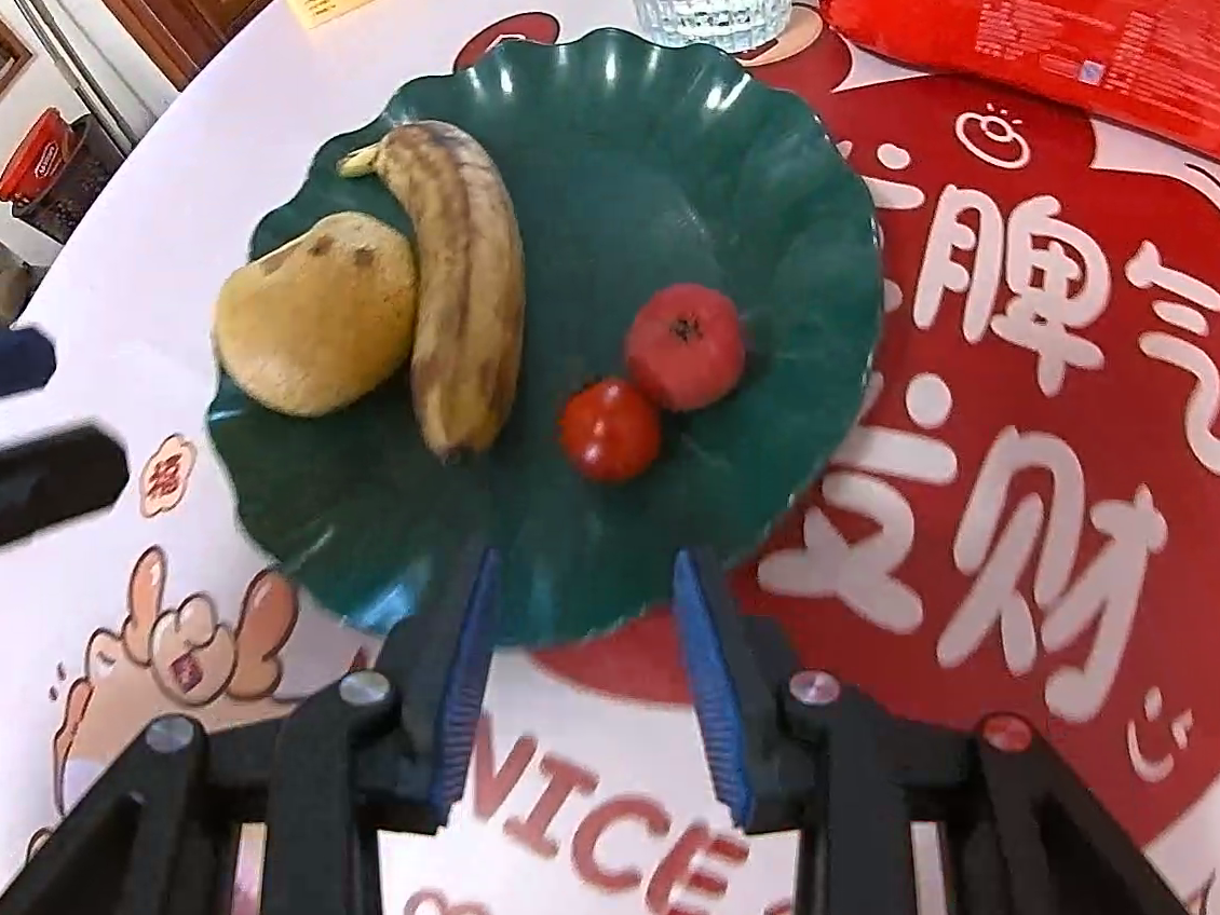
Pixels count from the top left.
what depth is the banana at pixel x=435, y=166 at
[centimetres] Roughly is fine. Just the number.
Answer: 22
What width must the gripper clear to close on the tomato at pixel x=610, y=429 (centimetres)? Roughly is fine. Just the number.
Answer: 3
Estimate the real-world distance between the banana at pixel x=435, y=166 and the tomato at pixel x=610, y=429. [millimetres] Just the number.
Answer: 114
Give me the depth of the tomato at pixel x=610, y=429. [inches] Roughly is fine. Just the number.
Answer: 7
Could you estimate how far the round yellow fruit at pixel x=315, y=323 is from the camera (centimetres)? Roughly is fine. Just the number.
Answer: 18
